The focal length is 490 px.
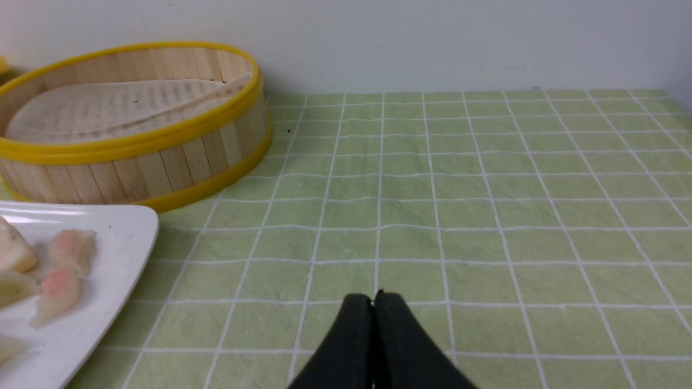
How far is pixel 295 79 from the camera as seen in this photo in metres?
0.609

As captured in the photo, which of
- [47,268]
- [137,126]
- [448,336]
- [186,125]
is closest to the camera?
[448,336]

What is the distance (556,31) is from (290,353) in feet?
1.520

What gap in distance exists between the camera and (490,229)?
0.381 m

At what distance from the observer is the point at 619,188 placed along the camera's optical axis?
41.8 cm

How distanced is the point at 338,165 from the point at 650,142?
30.3cm

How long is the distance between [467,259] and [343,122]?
250 mm

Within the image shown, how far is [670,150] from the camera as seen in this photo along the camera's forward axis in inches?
18.27

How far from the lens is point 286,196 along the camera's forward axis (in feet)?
1.417

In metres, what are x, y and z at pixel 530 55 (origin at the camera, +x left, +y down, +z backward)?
(-0.201, -0.171, -0.569)

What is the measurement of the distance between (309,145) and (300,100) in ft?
0.388

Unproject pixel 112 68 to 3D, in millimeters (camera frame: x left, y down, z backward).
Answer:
(286, -158, -577)

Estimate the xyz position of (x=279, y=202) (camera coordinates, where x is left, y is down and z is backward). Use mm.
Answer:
(67, 0, -426)

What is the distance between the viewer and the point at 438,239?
1.233ft

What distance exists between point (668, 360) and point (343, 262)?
209mm

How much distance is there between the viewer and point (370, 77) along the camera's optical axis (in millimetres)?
599

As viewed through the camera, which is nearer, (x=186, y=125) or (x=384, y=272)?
(x=384, y=272)

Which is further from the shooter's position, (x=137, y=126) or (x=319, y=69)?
(x=319, y=69)

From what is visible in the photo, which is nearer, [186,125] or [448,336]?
[448,336]

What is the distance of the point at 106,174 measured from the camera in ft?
1.283

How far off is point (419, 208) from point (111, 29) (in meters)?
0.448

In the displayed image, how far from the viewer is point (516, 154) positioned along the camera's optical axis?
1.551 ft

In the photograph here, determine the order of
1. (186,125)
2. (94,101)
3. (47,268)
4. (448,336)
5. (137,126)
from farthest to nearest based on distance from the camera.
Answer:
(94,101) > (137,126) > (186,125) > (47,268) > (448,336)
